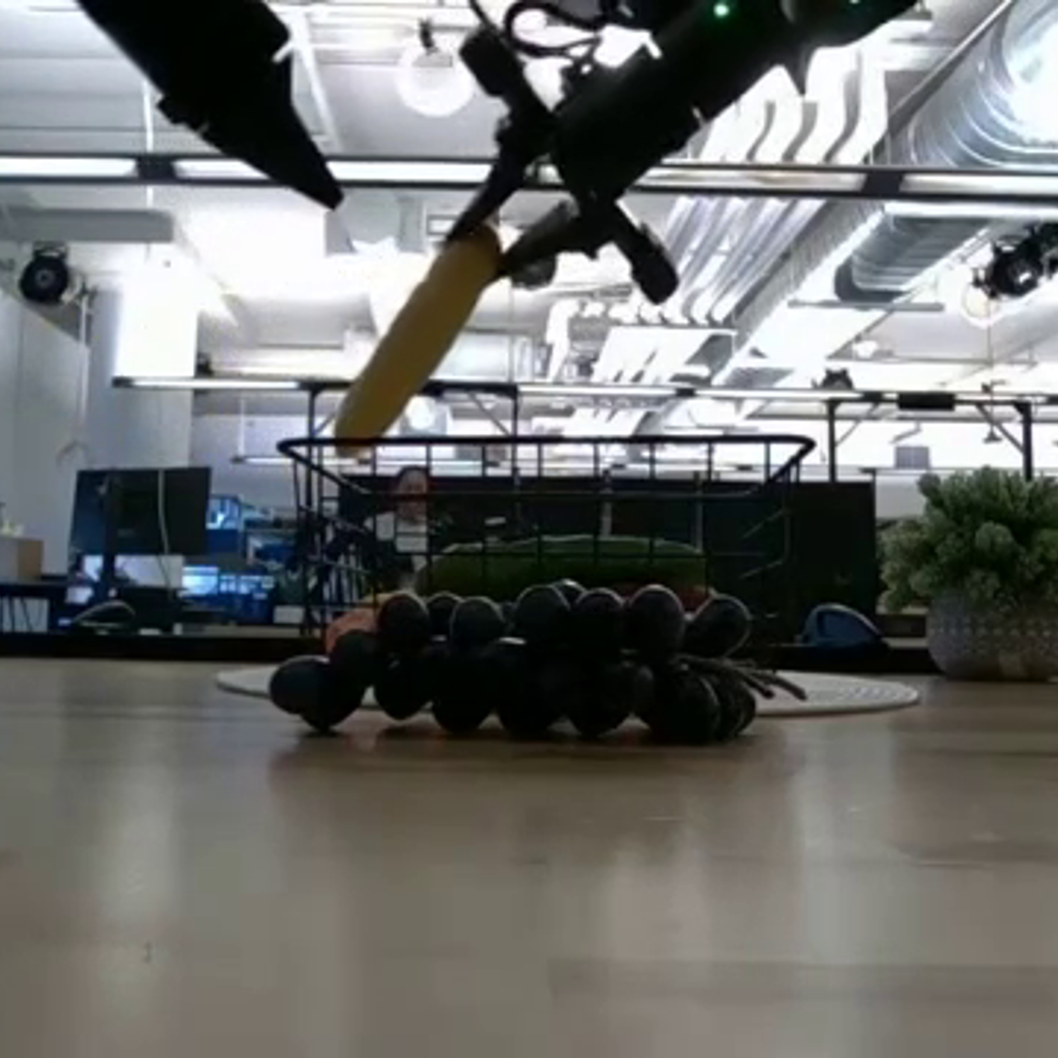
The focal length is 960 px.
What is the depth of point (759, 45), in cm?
49.2
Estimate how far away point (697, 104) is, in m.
0.511
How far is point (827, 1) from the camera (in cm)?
48.6
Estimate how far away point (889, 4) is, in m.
0.502
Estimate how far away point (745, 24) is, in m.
0.487
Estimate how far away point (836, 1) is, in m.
0.485
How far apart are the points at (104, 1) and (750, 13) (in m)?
0.316
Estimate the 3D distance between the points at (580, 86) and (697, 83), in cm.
7.8
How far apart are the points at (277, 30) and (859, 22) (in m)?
0.306
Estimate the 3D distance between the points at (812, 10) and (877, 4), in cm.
3.4
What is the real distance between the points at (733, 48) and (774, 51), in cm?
2.1
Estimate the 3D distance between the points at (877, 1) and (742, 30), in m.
0.074
